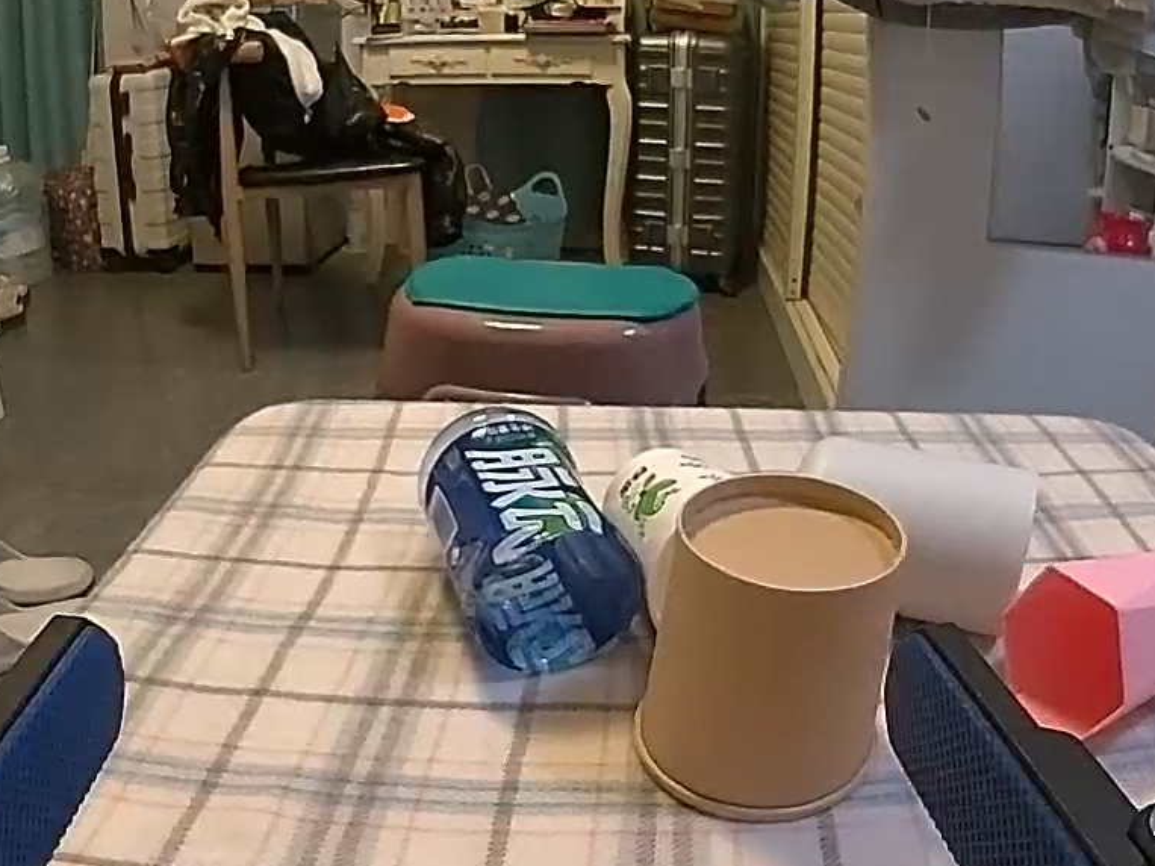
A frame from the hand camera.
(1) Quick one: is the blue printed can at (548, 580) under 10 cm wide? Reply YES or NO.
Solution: YES
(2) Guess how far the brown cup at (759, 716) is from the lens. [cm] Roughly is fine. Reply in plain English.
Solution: Maybe 26 cm.
